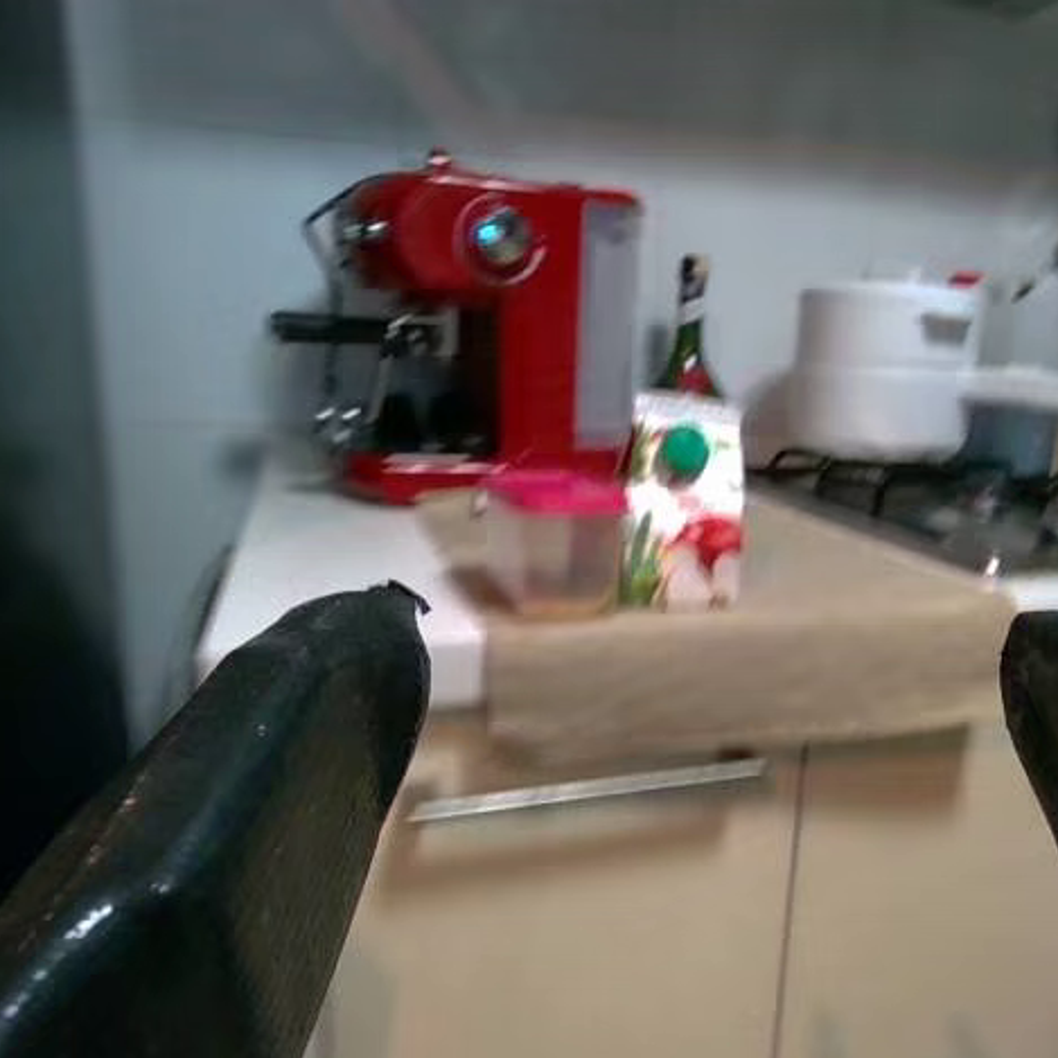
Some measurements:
<question>Assuming they are the same real size, which would fill less of this camera's frame, the pink-lidded jar or the dark bottle @ (684, 373)?</question>
<answer>The dark bottle.</answer>
<question>Would recording the width of the red coffee machine @ (488, 287) in place of the width of the pink-lidded jar underestimate or overestimate the true width of the pink-lidded jar?</question>
<answer>Overestimate.</answer>
